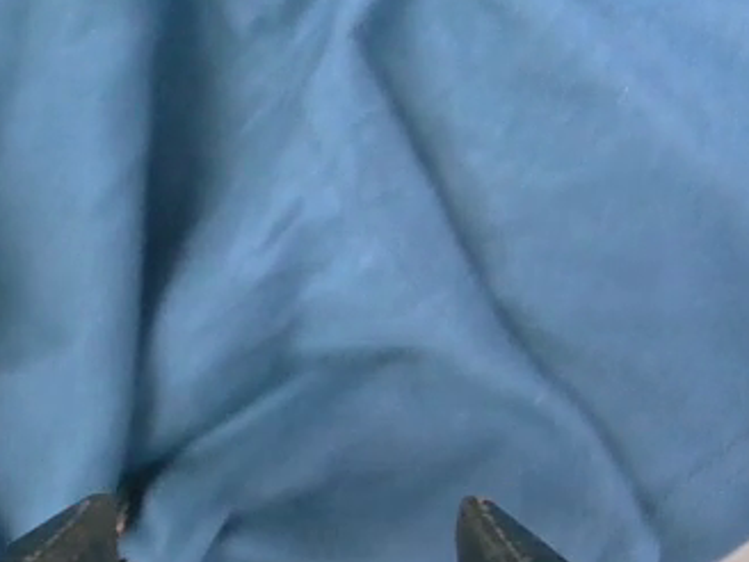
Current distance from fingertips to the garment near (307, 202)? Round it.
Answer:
Around 6 cm, I'd say.
